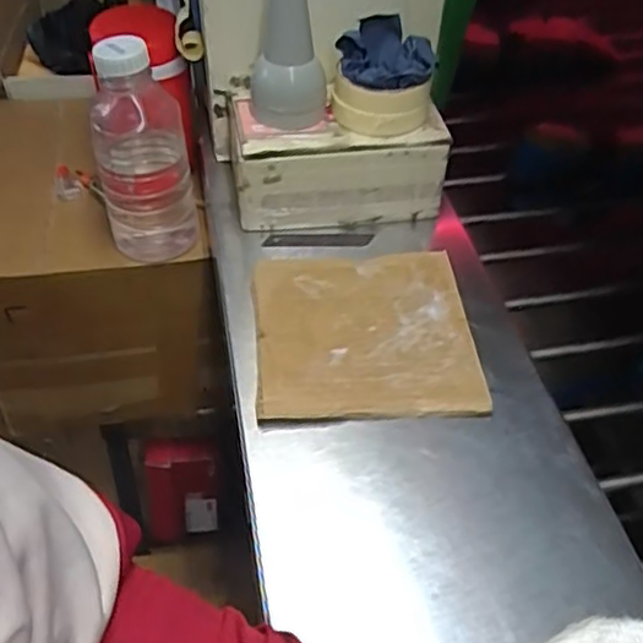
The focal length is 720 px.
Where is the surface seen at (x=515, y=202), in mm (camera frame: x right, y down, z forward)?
(214, -131, 790)

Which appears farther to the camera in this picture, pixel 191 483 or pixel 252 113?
pixel 191 483

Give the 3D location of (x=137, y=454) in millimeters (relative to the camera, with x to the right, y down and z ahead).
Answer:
(-269, 195, 1071)

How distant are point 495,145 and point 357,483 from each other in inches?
21.64

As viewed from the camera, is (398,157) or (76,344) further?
(76,344)

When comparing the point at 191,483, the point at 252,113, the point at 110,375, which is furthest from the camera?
the point at 191,483

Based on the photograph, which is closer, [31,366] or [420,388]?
[420,388]

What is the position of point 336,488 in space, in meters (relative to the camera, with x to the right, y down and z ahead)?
(0.010, 0.112, 0.495)

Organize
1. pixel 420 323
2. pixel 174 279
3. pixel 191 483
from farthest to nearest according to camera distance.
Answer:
pixel 191 483 > pixel 174 279 > pixel 420 323

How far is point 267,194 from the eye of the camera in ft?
2.14

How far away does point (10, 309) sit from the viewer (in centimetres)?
78.4

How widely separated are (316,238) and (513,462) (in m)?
0.27

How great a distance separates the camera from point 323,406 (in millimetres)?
536

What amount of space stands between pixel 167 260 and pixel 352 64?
289mm

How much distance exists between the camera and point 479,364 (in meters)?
0.56

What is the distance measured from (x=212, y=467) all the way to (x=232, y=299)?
0.56 meters

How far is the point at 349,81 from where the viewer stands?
0.63m

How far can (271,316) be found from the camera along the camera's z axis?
0.59 m

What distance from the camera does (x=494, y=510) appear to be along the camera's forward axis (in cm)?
48.8

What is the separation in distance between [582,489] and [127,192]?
479 millimetres

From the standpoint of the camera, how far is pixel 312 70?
626 millimetres

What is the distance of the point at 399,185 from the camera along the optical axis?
67.1 centimetres

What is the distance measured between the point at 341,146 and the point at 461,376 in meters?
0.23
